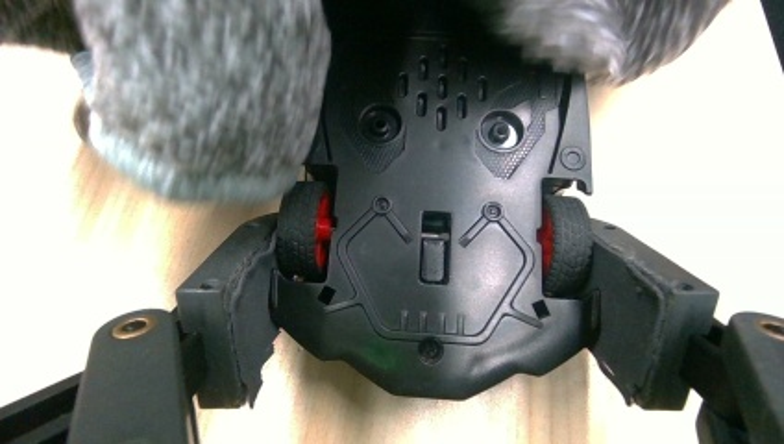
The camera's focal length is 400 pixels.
**Question:** After releasing the red-hubbed wheels, which way in the camera image should the wrist move to get to the black toy car, right or left?
A. left
B. right
**Answer:** B

**Question:** Which direction, left or right, should a viewer glance to move from the red-hubbed wheels over to the black toy car in this picture?
A. right
B. left
**Answer:** A

